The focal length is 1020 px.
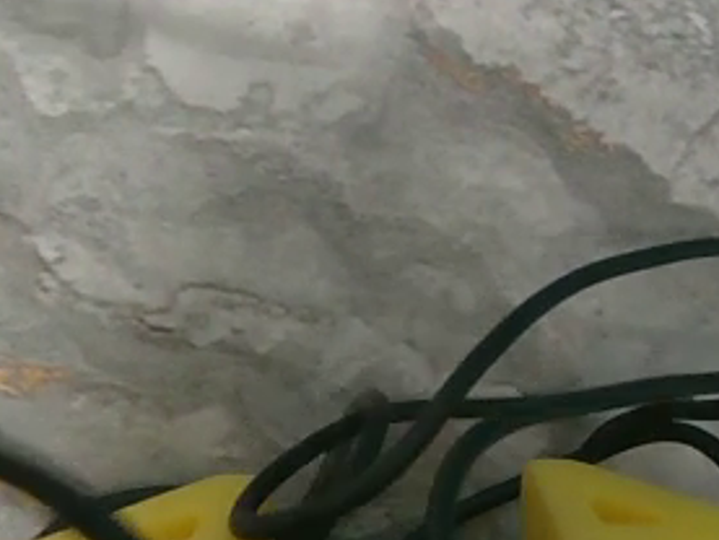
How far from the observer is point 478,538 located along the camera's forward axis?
0.103 metres

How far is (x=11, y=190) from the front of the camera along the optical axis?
0.094 meters

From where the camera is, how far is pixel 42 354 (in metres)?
0.096

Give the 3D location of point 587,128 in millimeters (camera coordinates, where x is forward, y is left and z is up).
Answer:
(98, -22, 14)

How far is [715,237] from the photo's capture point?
0.101 metres

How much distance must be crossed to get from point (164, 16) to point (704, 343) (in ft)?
0.203

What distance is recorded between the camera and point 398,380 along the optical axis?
10.0 cm

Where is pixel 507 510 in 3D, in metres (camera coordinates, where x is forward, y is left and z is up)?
(0.103, -0.015, -0.023)

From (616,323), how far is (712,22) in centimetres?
3.2

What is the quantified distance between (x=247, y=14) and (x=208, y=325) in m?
0.030

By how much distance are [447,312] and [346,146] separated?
19 millimetres

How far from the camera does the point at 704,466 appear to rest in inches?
4.11

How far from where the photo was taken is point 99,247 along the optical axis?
0.095 meters

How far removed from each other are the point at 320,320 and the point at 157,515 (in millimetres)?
23

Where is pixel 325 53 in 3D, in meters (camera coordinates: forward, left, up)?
(0.095, 0.003, 0.021)

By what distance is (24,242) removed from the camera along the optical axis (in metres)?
0.095

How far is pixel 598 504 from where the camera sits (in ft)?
0.280

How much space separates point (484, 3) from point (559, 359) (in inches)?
1.40
